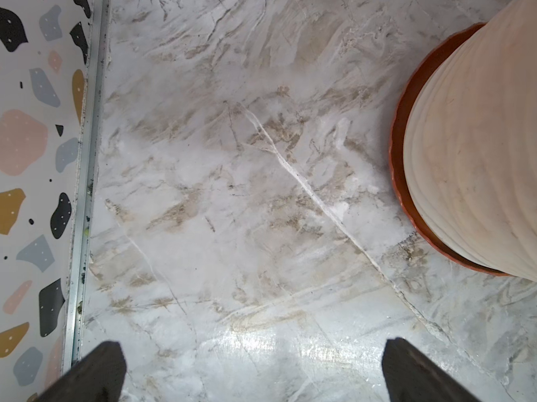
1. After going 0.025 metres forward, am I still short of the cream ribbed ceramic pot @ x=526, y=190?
Yes
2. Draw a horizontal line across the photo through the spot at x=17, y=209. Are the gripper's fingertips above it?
No
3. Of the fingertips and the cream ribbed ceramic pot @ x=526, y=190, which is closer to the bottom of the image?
The fingertips
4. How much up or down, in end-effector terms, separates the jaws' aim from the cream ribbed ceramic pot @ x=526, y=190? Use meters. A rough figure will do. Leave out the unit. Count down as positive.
-0.03
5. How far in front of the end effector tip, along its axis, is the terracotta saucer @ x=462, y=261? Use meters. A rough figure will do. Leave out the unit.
0.13
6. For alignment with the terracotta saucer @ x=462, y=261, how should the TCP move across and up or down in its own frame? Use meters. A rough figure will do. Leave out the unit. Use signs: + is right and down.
(0.19, 0.07)
